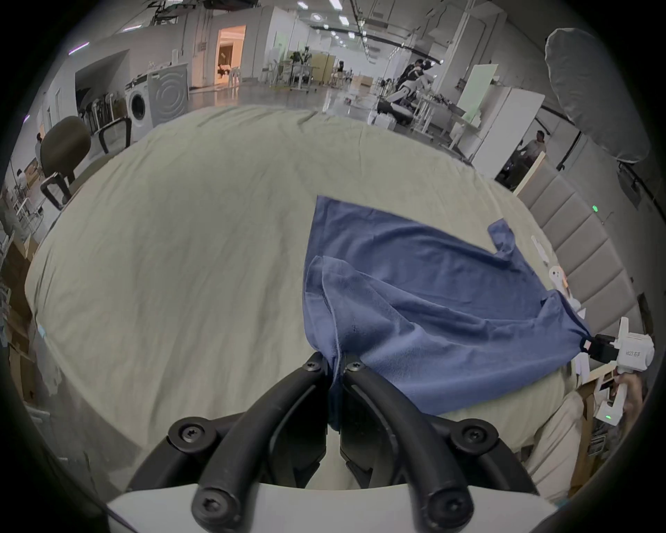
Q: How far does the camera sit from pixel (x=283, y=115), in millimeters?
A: Estimated at 618 millimeters.
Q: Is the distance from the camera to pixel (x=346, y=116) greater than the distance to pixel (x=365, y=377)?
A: yes
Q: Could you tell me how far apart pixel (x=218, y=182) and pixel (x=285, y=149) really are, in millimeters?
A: Roughly 200 millimeters.
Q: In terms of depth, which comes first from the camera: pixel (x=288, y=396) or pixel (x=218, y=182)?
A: Pixel (x=288, y=396), it seems.
